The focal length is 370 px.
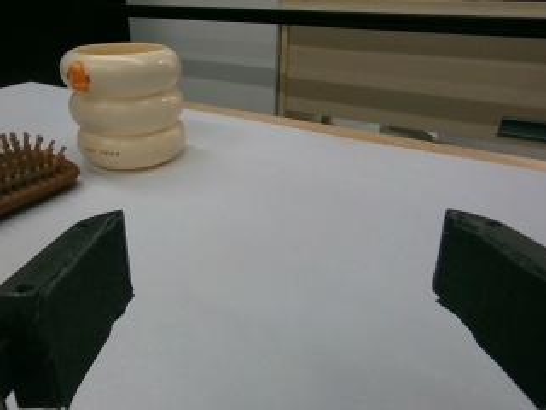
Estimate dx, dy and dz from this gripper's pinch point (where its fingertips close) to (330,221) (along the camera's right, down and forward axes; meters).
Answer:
(0.039, 0.005, 0.158)

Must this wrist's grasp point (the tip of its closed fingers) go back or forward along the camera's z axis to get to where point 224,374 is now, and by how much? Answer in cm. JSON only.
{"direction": "forward", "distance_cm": 4.5}

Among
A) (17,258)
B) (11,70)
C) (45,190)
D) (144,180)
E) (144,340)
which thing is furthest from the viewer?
(11,70)

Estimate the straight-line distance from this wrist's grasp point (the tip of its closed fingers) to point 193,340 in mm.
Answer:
92

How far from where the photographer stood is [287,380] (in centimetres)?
15.8

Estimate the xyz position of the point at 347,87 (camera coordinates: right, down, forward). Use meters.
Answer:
(0.279, -0.444, 1.426)

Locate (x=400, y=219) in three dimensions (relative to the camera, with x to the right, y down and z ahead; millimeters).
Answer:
(92, 11, 276)

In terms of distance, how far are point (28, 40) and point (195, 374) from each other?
1.620m

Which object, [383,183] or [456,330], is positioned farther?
[383,183]

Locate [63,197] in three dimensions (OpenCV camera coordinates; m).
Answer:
(-0.165, -0.006, 0.283)

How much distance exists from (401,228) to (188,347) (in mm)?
168

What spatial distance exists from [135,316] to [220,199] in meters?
0.128

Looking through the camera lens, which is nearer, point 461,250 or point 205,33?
point 461,250

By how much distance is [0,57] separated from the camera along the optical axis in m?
1.264

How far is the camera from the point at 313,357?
16.8 centimetres

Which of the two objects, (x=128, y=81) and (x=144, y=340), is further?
(x=128, y=81)

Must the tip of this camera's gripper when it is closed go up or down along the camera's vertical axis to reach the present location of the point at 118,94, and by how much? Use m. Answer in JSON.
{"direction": "up", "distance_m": 0.096}

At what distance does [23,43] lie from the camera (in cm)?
131.3

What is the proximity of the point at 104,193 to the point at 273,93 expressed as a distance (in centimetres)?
131.7

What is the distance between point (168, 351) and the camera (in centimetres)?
16.6

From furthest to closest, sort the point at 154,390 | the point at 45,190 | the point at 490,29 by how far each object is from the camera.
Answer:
the point at 490,29, the point at 45,190, the point at 154,390

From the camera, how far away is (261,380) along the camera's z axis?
0.157m

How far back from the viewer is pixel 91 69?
27.7cm

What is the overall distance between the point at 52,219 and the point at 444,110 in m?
1.356

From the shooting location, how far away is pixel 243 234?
9.84 inches

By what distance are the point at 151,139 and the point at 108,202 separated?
7.2 centimetres

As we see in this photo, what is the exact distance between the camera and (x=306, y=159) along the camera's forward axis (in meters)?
0.366
